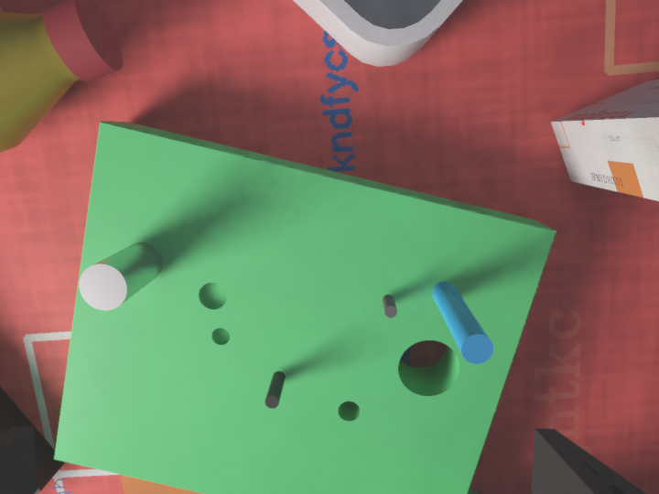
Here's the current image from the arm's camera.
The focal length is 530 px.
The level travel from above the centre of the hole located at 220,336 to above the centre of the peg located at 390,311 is 7 centimeters.
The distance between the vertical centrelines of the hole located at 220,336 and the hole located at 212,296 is 2 centimeters.
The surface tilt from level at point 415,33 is 0 degrees.
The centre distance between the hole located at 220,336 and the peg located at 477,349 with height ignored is 10 centimeters.
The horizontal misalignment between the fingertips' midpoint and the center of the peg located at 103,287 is 7 centimeters.
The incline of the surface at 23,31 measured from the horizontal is 31 degrees.
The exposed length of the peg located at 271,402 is 2 centimeters.
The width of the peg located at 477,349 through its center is 1 centimeter.
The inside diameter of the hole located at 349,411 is 1 centimeter.
